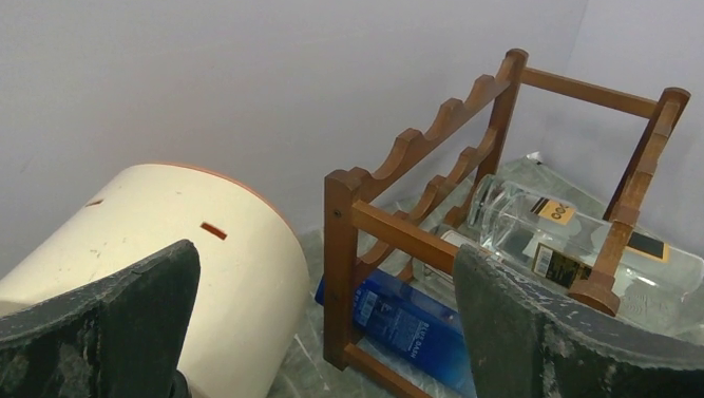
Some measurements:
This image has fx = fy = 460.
range to point (314, 88) - 607 millimetres
point (686, 203) camera range - 752 millimetres
point (212, 396)-point (54, 131) closer to camera - Point (212, 396)
3D dist point (314, 88) to point (212, 396) - 412 millimetres
est. distance point (32, 210) to point (1, 52) - 176 millimetres
nearer to lens (point (32, 210) / point (3, 284)) - Point (3, 284)
